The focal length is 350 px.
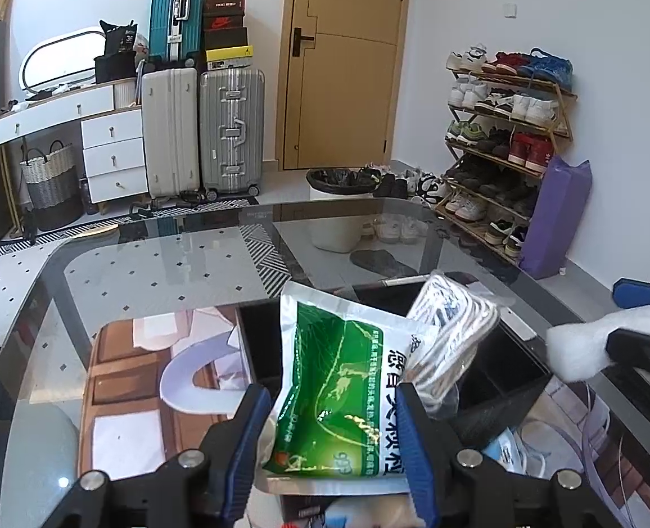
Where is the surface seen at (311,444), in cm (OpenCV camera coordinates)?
(-0.5, 5.9, 10.3)

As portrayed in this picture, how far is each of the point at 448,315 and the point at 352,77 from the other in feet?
8.197

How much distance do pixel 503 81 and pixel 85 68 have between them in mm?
2283

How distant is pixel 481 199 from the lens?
176.7 cm

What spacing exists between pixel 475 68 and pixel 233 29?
128.9 centimetres

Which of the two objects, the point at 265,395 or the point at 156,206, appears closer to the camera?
the point at 265,395

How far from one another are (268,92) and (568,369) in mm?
2389

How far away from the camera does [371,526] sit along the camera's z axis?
133 millimetres

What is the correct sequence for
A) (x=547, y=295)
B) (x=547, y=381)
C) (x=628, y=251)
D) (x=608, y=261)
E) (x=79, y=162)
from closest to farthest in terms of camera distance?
(x=547, y=381) < (x=547, y=295) < (x=628, y=251) < (x=608, y=261) < (x=79, y=162)

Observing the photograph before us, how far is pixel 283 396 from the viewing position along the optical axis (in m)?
0.111

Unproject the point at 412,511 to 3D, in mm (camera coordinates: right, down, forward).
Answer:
(43, 119, 132)

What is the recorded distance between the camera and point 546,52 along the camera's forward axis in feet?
4.111

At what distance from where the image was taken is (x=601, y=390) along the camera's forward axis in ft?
0.837

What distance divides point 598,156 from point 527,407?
1.598 meters

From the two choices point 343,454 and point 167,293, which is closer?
point 343,454

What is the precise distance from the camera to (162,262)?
0.425m

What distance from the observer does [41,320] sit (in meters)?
0.294

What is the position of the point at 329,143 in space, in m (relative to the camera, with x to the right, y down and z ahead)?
(0.028, -0.909, 2.498)

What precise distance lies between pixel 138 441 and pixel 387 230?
0.467 meters

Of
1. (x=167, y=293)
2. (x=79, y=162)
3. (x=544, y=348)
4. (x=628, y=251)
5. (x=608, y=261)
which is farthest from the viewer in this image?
(x=79, y=162)

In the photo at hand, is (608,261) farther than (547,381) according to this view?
Yes

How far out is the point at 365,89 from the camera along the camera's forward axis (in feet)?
7.755

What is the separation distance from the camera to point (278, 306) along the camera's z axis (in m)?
0.225
